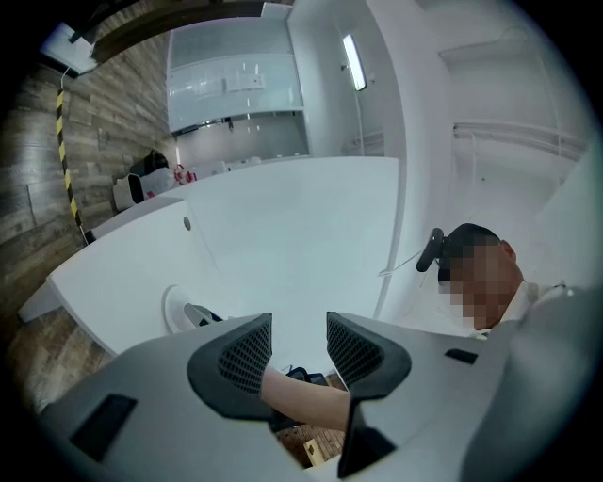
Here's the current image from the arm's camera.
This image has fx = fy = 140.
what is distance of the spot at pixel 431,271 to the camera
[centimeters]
Its depth is about 173.2 cm.
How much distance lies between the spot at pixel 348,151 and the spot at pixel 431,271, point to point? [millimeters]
~2664 mm
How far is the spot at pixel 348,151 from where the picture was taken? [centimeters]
That's 252.2 cm.
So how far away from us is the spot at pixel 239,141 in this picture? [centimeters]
That's 219.0 cm.
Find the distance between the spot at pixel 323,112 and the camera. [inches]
About 87.3 in.
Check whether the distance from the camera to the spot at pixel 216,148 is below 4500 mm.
Yes
